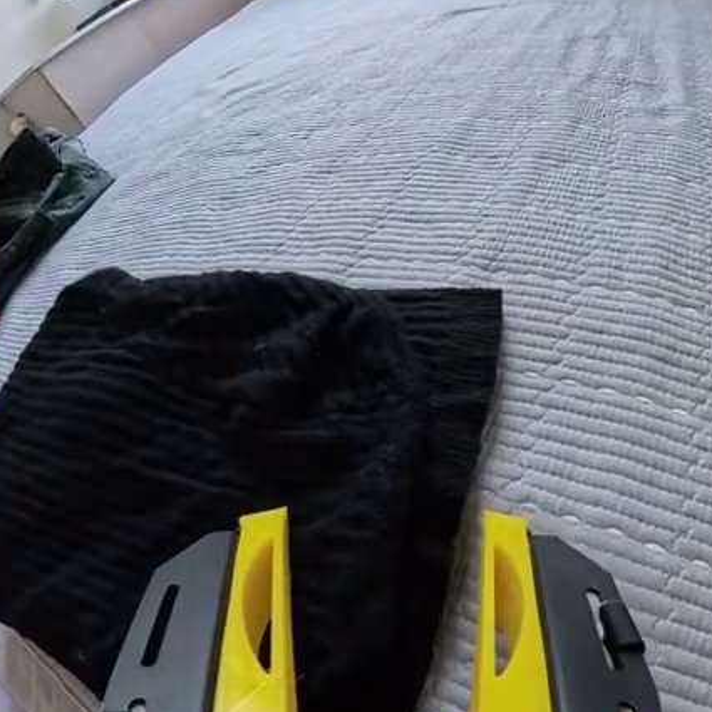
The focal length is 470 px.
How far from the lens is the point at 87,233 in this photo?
0.484 m

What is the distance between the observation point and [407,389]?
0.183 m

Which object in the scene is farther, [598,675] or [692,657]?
[692,657]

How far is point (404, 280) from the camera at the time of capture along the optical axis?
0.239 meters

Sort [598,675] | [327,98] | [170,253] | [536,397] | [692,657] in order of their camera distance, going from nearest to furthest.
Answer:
1. [598,675]
2. [692,657]
3. [536,397]
4. [170,253]
5. [327,98]

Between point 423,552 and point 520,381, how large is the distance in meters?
0.079

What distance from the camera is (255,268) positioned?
29.0 cm

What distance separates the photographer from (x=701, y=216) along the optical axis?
213mm

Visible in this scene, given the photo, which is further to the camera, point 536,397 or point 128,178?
point 128,178

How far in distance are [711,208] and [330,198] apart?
22.9cm

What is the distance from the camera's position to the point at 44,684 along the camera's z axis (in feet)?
0.565

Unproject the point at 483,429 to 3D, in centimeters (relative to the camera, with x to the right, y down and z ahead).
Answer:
(4.8, 2.6, 17.2)

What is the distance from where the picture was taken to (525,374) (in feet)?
0.599

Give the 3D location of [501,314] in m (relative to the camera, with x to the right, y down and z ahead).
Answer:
(0.061, -0.020, 0.197)

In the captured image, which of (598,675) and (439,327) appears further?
(439,327)

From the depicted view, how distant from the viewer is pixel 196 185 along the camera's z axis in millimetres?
428

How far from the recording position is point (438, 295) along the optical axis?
21.2 cm

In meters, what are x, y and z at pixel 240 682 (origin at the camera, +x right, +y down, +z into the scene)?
(-0.021, 0.052, 0.063)

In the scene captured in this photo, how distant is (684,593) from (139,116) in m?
0.969

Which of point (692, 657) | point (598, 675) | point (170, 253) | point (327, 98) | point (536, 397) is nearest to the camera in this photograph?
point (598, 675)

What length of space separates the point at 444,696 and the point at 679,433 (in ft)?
0.410

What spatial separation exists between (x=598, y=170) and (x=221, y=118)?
17.83 inches

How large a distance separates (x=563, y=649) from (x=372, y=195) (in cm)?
28.4
